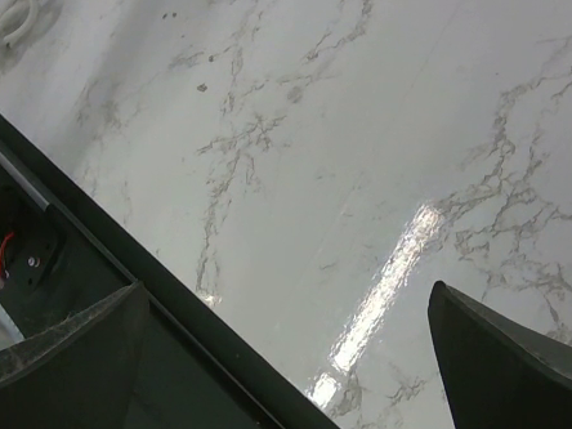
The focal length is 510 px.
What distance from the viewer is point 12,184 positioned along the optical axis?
526 mm

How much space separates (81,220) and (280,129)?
234 mm

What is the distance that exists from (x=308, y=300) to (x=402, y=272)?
67 millimetres

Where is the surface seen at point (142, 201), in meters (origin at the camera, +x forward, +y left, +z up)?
(0.434, 0.123, 0.011)

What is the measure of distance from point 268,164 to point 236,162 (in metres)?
0.030

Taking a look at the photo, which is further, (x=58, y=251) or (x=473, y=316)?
(x=58, y=251)

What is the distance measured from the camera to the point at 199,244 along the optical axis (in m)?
0.393

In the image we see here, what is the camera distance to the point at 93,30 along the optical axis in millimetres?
515

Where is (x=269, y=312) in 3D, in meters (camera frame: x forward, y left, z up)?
(0.348, 0.011, -0.068)

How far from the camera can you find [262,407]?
0.344m

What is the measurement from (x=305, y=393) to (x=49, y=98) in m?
0.413

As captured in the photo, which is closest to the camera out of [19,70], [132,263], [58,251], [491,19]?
[491,19]

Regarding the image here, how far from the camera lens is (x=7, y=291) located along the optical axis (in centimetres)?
50.3

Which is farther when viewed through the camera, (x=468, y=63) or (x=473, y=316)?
(x=468, y=63)

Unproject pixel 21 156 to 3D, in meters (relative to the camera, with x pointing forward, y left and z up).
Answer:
(0.558, 0.292, 0.064)

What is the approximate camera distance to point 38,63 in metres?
0.558

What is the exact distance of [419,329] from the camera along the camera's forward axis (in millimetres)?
293

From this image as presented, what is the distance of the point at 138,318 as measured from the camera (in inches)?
5.63

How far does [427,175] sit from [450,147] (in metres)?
0.021

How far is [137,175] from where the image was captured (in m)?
0.443

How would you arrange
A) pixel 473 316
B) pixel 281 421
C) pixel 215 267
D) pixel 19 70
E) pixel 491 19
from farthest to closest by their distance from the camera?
pixel 19 70 → pixel 215 267 → pixel 281 421 → pixel 491 19 → pixel 473 316

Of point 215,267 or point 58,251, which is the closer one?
point 215,267

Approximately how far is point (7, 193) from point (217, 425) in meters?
0.327
